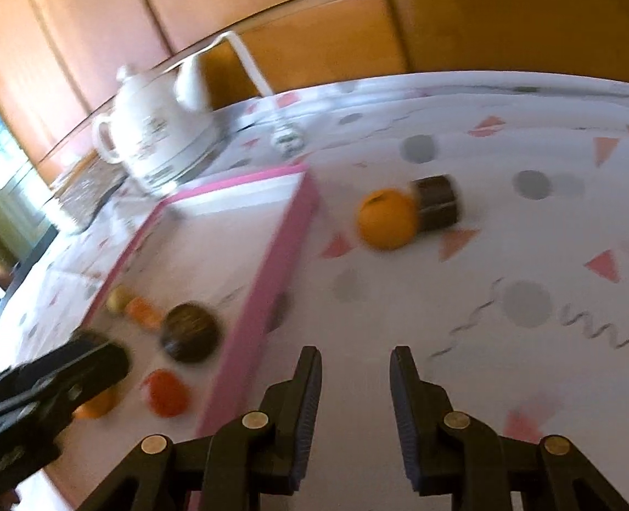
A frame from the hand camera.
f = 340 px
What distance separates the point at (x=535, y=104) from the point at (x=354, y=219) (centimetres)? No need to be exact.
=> Roughly 24 centimetres.
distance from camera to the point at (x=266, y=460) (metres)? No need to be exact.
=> Roughly 0.07 metres.
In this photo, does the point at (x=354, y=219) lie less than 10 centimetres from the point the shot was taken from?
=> No.
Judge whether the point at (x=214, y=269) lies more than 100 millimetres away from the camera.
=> Yes.
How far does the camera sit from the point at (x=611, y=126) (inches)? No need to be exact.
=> Roughly 9 inches.
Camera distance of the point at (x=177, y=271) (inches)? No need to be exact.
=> Roughly 11 inches.
